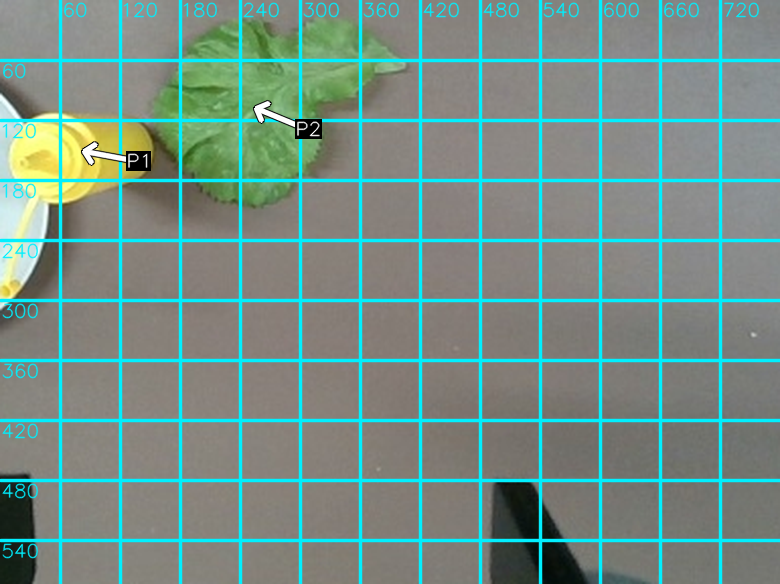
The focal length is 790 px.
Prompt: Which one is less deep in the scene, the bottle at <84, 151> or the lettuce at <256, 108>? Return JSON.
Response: {"result": "bottle"}

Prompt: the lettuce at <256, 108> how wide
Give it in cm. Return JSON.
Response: {"result_cm": 14.4}

